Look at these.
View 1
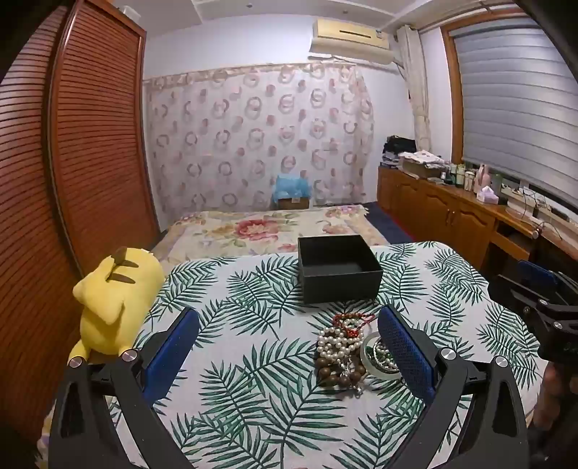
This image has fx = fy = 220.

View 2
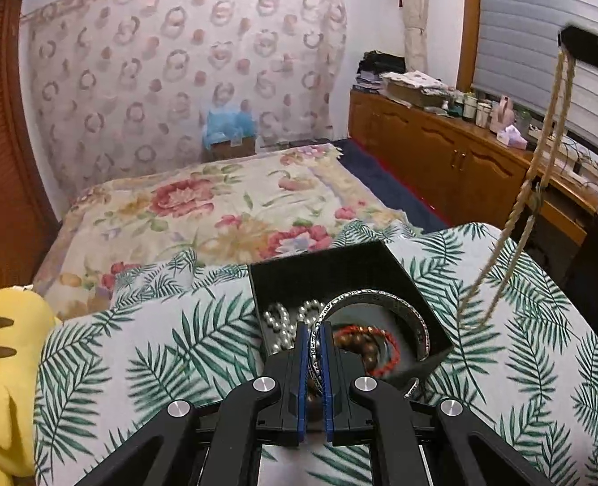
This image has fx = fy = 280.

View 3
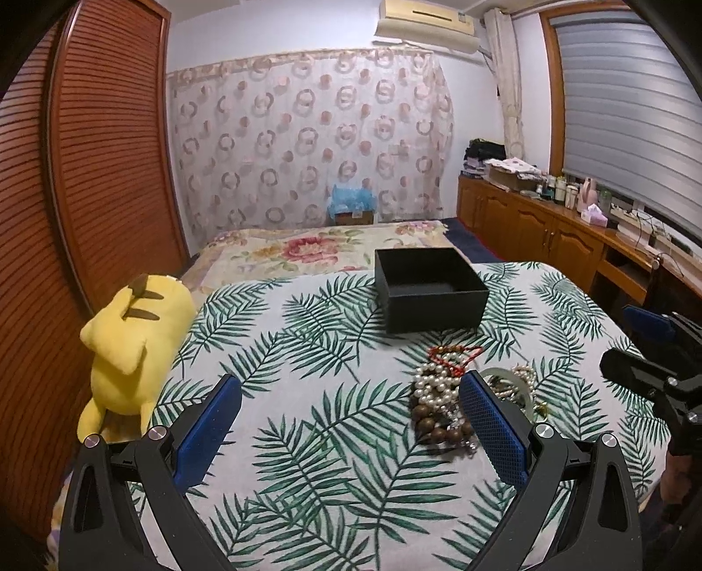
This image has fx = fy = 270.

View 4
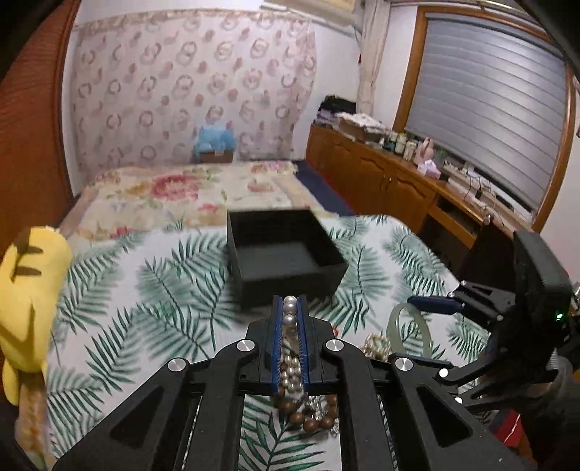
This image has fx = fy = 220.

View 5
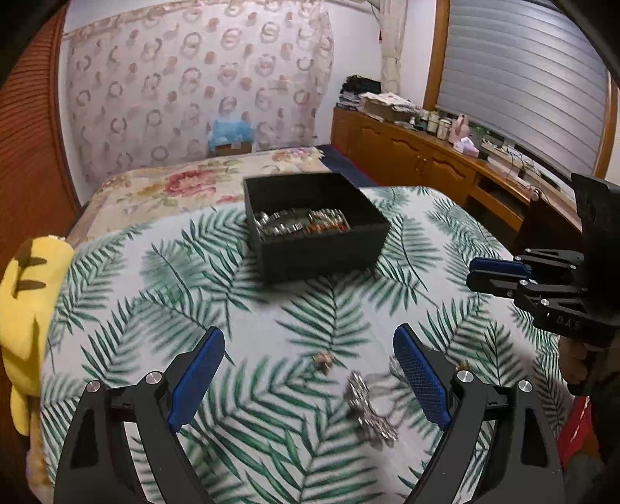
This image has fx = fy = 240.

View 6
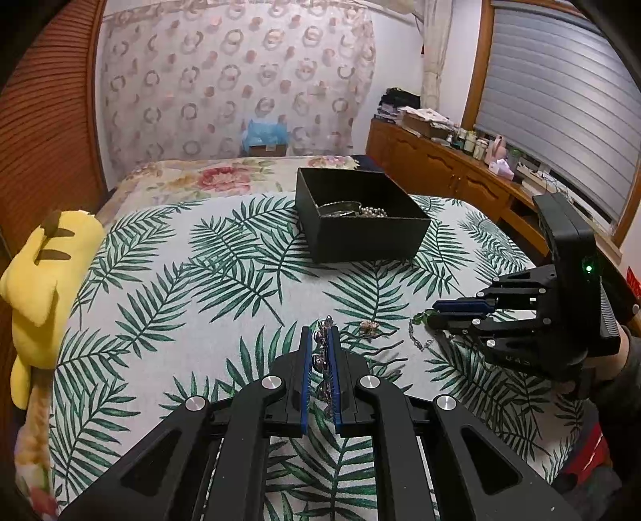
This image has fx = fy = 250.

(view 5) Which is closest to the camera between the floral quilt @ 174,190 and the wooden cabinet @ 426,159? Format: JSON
{"result": "floral quilt"}
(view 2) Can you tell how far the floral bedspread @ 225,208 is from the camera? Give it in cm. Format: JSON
{"result_cm": 94.6}
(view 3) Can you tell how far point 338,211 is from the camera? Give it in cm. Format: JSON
{"result_cm": 201.4}
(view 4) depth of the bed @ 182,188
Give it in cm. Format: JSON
{"result_cm": 101.3}
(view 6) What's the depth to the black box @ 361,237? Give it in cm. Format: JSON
{"result_cm": 24.1}
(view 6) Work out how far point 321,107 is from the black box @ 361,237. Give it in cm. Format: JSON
{"result_cm": 205.8}
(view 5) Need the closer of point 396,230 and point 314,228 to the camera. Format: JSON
{"result": "point 314,228"}
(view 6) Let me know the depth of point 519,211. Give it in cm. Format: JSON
{"result_cm": 100.9}
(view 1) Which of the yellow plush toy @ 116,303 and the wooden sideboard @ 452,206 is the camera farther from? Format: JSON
{"result": "wooden sideboard"}
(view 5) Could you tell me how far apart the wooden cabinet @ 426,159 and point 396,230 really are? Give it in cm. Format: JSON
{"result_cm": 130.3}
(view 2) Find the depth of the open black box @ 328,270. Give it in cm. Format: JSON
{"result_cm": 25.4}
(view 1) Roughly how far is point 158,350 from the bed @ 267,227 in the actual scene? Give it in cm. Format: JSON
{"result_cm": 127.1}
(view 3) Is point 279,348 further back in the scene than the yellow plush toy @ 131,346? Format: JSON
{"result": false}
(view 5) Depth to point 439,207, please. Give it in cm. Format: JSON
{"result_cm": 39.2}
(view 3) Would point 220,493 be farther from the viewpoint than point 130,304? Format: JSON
{"result": false}
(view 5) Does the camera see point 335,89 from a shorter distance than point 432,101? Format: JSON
{"result": false}
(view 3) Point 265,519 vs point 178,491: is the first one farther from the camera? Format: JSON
{"result": true}
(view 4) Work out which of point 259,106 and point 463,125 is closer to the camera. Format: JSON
{"result": "point 463,125"}
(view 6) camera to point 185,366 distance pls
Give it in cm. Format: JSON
{"result_cm": 15.5}
